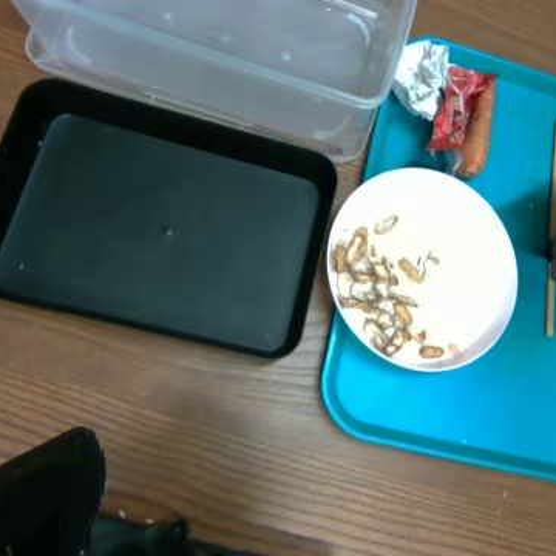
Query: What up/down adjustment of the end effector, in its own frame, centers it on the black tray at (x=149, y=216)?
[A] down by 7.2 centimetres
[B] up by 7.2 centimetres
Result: [A] down by 7.2 centimetres
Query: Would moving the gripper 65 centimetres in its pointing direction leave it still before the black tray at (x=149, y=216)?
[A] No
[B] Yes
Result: [A] No
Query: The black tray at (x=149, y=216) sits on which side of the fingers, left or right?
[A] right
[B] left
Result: [B] left
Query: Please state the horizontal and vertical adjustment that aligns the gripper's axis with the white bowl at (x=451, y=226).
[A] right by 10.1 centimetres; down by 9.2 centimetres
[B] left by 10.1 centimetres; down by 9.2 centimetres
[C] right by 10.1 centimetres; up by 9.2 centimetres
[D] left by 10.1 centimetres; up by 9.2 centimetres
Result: [A] right by 10.1 centimetres; down by 9.2 centimetres
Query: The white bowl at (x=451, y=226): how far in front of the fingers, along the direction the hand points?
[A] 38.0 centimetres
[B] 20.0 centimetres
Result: [A] 38.0 centimetres
